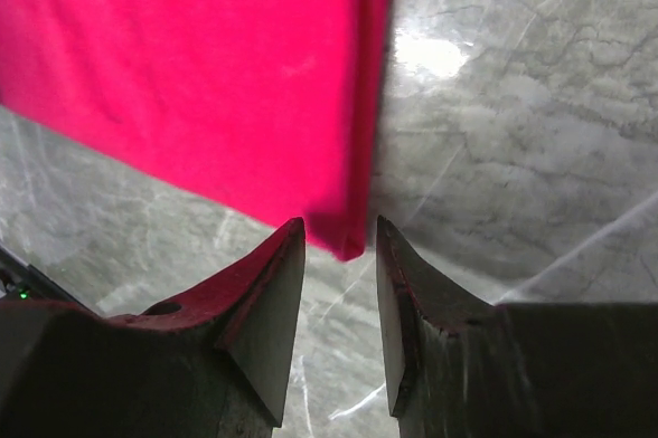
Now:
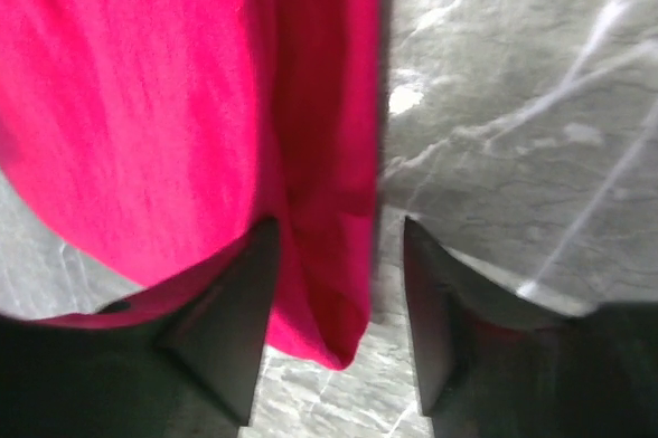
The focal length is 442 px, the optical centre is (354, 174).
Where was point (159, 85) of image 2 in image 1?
out of view
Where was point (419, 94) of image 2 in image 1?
moved
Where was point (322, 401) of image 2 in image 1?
[346, 302]
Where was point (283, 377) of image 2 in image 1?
hidden
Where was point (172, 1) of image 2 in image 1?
out of view
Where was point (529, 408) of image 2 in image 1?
on the gripper
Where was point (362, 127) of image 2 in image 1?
moved
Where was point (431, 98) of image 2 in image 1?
moved
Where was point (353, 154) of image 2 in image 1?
moved
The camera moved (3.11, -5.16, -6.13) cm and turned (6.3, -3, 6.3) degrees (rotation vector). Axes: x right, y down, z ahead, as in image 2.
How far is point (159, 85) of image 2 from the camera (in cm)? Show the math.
In image 1: out of view, so can't triangulate
Depth by eye ≈ 14.8 cm
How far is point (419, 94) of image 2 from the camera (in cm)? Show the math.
In image 1: it moved, so can't triangulate
Depth by eye ≈ 13.0 cm
